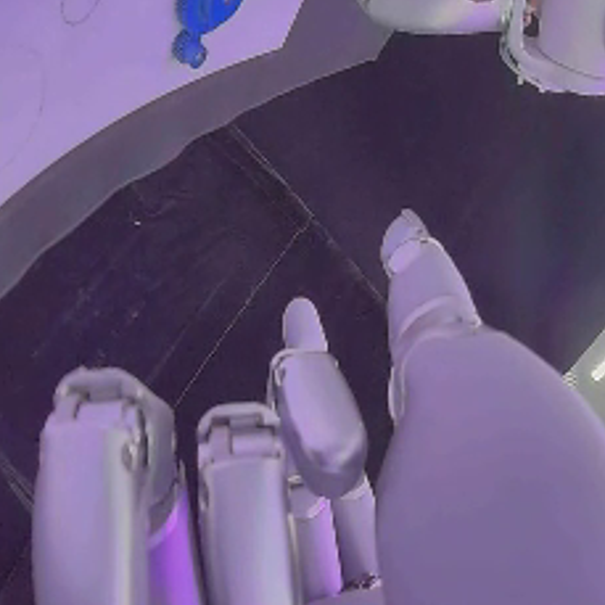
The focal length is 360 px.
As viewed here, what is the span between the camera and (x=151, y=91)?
0.266m

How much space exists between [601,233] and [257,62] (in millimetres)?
1168

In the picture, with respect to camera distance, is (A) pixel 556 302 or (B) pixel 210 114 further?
(A) pixel 556 302

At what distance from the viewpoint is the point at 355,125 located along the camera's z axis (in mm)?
950

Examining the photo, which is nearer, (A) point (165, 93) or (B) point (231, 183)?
(A) point (165, 93)

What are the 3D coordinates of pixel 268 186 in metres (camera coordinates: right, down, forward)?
(-0.092, -0.235, 0.908)

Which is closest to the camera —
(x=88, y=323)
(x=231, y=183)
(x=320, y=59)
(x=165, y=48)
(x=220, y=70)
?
(x=165, y=48)

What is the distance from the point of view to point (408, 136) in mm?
945

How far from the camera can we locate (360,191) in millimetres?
1007

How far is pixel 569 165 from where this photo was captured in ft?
2.862

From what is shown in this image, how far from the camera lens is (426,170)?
97.0 centimetres

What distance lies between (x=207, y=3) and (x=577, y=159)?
3.676 feet

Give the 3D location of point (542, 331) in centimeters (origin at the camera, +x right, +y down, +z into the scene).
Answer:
(85.3, 6.2, 107.7)

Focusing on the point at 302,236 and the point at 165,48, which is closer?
the point at 165,48

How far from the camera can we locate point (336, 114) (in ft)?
3.095

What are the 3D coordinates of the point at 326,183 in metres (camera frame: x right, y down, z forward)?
(0.059, -0.269, 1.002)

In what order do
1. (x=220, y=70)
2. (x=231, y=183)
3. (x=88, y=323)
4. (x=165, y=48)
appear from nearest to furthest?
(x=165, y=48)
(x=220, y=70)
(x=88, y=323)
(x=231, y=183)

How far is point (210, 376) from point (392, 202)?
62.4 cm

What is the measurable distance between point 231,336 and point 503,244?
838 mm

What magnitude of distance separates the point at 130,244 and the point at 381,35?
59.5 centimetres

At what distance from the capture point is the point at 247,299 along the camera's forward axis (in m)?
0.852

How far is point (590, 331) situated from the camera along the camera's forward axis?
1.032 metres

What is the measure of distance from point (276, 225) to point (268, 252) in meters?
0.060
